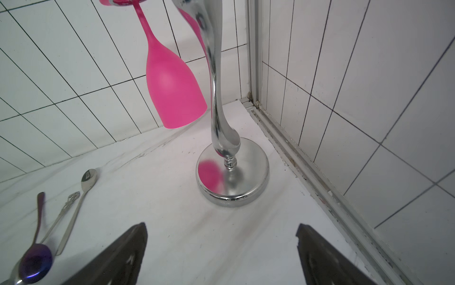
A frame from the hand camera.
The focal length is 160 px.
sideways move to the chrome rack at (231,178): right by 1.7 centimeters
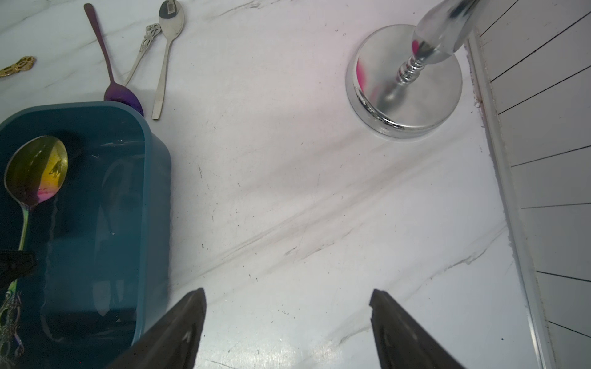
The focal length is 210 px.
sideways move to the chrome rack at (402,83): right by 14.7 centimeters
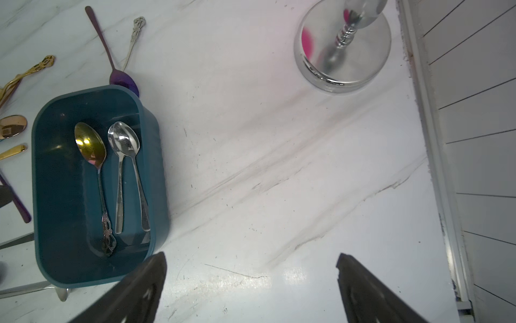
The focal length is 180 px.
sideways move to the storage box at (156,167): left by 14.2 centimeters
